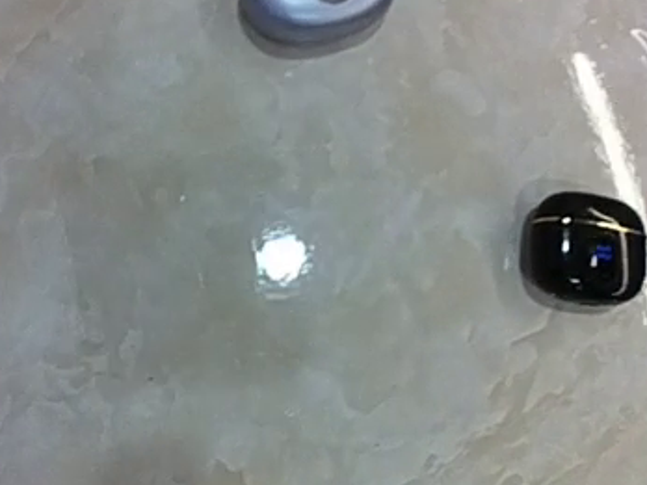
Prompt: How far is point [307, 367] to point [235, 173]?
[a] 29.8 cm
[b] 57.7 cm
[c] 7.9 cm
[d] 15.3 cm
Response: c

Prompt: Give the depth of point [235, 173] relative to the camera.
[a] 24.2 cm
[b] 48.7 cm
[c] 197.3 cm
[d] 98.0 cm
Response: a

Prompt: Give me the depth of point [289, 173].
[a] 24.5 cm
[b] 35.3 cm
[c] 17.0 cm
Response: a

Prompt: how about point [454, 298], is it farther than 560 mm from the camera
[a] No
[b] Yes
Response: a

